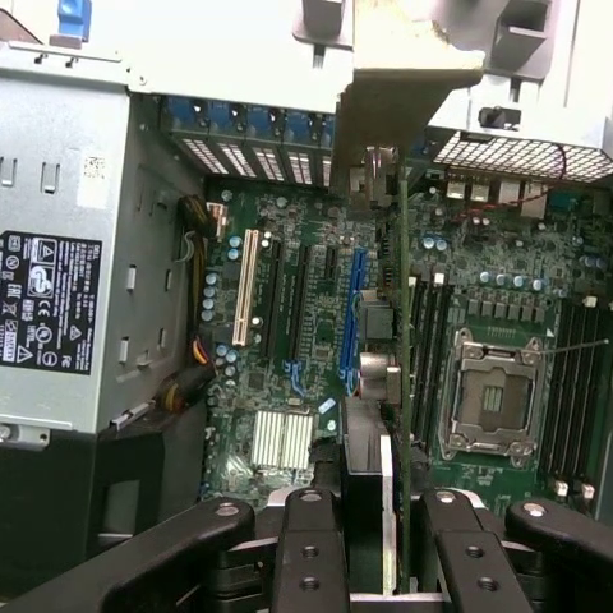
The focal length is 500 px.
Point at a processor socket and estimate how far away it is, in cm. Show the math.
Pixel: (491, 401)
Opposite edges: (485, 452), (498, 346)
Size in pixels = √((498 - 485)² + (452 - 346)²) = 107 px
True size ≈ 8.3 cm
Depth = focal length × true size / size in pixels = 500 × 8.3 / 107 = 38.8 cm
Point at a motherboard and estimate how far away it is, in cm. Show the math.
Pixel: (514, 281)
Opposite edges: (204, 337), (612, 347)
Size in pixels = √((612 - 204)² + (347 - 337)²) = 408 px
True size ≈ 31.4 cm
Depth = focal length × true size / size in pixels = 500 × 31.4 / 408 = 38.5 cm
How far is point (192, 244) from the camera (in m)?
0.343
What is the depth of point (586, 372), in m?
0.388
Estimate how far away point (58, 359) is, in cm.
23.9
